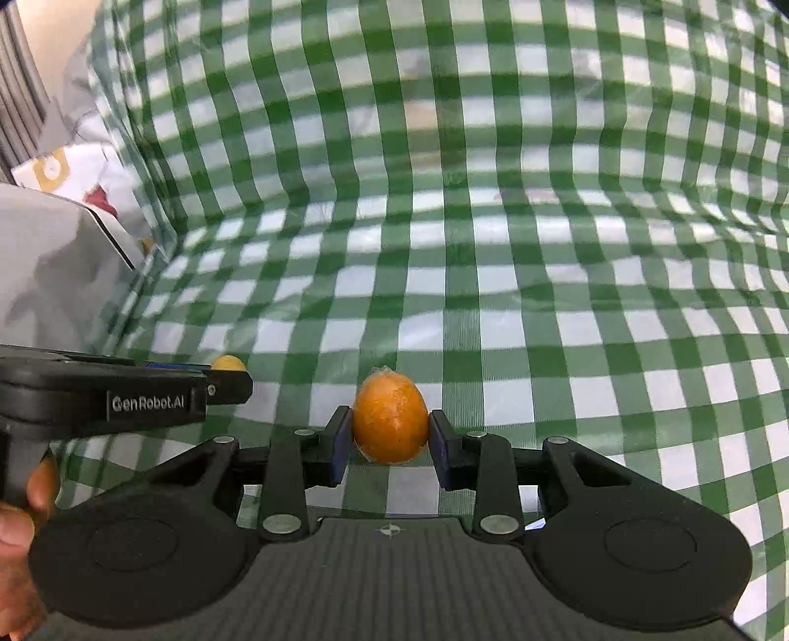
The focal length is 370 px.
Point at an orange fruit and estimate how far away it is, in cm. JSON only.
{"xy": [390, 410], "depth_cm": 13.4}
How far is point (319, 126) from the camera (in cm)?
35.5
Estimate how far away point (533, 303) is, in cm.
27.7
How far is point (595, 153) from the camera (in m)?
0.335
